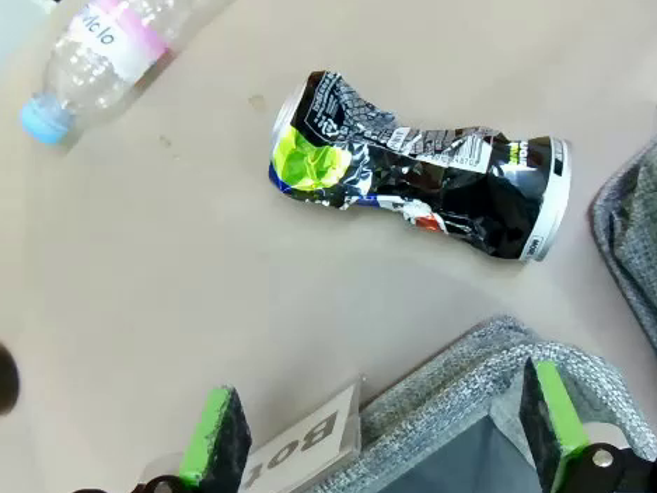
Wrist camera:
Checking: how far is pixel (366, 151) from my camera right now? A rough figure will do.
It's about 21 cm away.
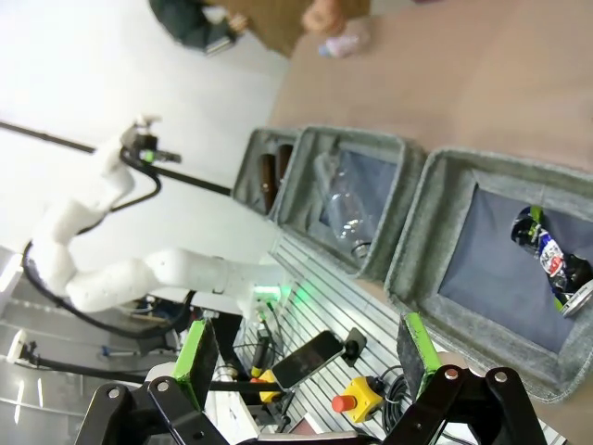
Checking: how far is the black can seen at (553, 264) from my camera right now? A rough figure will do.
It's about 27 cm away.
